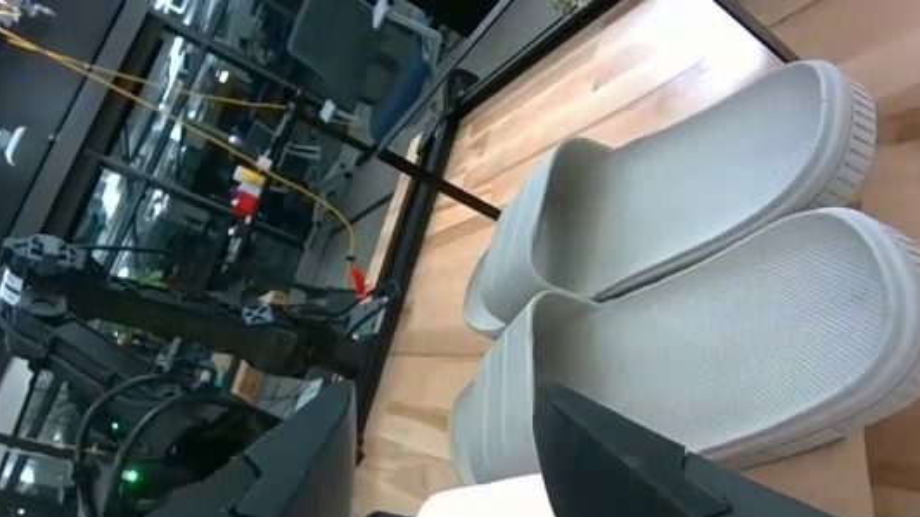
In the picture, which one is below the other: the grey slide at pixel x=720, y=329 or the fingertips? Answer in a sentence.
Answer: The fingertips appear below the grey slide at pixel x=720, y=329 in the picture.
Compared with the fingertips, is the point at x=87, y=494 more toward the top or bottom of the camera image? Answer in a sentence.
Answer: The point at x=87, y=494 is nearer the bottom of the camera image than the fingertips.
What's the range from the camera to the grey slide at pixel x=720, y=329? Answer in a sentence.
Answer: The camera sees the grey slide at pixel x=720, y=329 at a depth of 0.225 m.
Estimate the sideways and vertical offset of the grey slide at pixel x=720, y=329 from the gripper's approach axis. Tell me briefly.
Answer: Move 0.116 m to the right and 0.032 m down.
